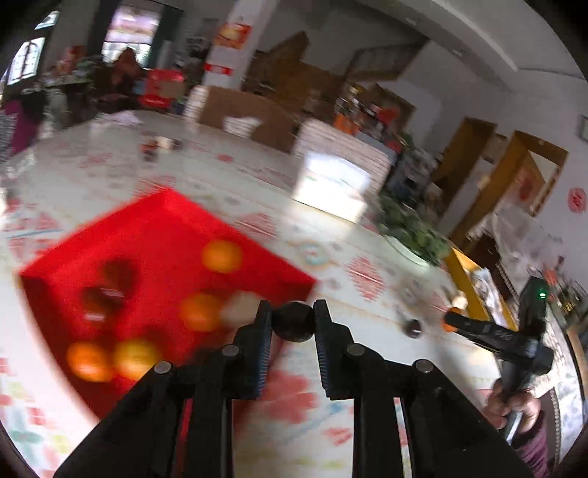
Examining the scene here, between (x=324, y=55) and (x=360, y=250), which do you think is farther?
(x=324, y=55)

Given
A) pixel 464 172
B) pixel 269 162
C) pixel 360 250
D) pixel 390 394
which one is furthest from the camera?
pixel 464 172

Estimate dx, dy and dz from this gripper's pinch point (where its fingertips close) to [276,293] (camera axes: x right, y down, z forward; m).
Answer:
(-0.018, 0.016, 0.114)

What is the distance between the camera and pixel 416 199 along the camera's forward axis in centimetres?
347.8

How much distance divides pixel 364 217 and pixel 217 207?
1.114 ft

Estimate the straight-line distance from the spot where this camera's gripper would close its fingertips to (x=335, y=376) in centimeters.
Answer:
6.5

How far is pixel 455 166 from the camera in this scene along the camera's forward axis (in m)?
2.811

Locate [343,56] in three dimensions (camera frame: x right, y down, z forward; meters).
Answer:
(0.989, -3.759, 3.193)

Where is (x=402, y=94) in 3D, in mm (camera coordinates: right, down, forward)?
(2243, -3129, 3442)

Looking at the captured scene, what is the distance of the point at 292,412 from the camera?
0.154m

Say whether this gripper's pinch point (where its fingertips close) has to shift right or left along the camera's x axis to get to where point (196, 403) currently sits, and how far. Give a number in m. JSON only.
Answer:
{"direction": "left", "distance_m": 0.028}

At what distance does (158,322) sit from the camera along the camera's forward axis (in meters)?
0.165

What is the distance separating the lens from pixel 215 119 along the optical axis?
77.4 cm

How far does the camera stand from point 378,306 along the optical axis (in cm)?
29.6

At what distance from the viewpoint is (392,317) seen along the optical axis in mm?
289

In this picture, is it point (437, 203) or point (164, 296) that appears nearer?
point (164, 296)

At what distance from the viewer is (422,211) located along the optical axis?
3114 millimetres

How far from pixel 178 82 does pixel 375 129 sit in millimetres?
2545

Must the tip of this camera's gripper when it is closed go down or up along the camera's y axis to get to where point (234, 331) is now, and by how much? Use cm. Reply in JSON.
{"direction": "down", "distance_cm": 3.7}

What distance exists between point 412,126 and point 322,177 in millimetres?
4796

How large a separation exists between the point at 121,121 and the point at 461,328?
0.934 m

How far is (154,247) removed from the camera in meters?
0.221

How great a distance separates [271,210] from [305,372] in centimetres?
26.4

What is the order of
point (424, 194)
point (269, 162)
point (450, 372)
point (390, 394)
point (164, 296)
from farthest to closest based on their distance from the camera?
1. point (424, 194)
2. point (269, 162)
3. point (450, 372)
4. point (164, 296)
5. point (390, 394)

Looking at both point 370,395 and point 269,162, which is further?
point 269,162

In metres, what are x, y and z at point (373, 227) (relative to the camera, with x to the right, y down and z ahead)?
(0.183, -0.046, 0.492)

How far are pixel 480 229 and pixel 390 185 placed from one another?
2.531 metres
